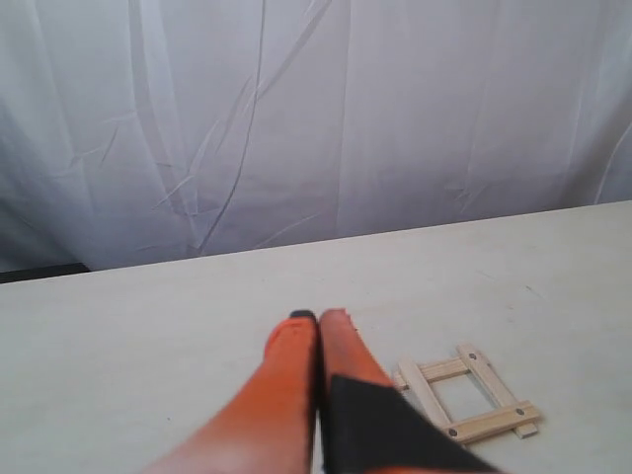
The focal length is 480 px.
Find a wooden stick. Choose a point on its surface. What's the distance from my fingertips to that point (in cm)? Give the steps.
Where the fingertips would meet: at (321, 344), depth ≈ 12.0 cm
Wooden stick: at (411, 374), depth ≈ 50.8 cm
Ahead = object depth − fingertip depth = 50.8 − 12.0 = 38.8 cm
Right of the fingertips ≈ 9.9 cm
Down from the fingertips ≈ 13.5 cm
Distance = √(ahead² + right² + down²) = √(38.8² + 9.9² + 13.5²) = 42.3 cm
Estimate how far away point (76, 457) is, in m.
0.420
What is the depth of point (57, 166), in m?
0.723
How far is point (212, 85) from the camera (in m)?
0.703
